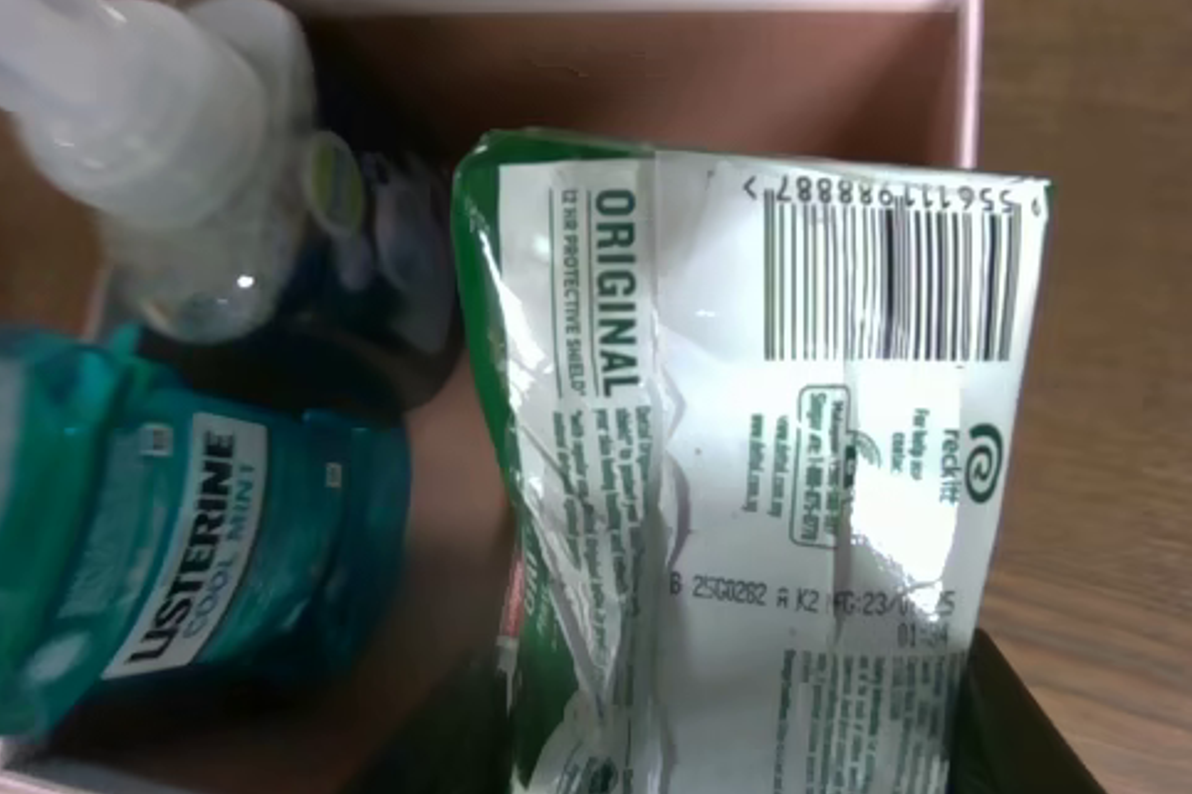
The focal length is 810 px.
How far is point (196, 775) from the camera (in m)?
0.184
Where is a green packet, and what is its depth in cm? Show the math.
Pixel: (748, 315)
Edge pixels: (508, 484), (995, 531)
Size in the image = √((995 − 508)² + (531 − 484)²) = 489 px
Actual size ≈ 4.7 cm
Depth = focal length × actual size ÷ size in the image = 810 × 4.7 ÷ 489 = 7.8 cm
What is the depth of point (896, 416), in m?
0.075
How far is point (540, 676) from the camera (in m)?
0.075
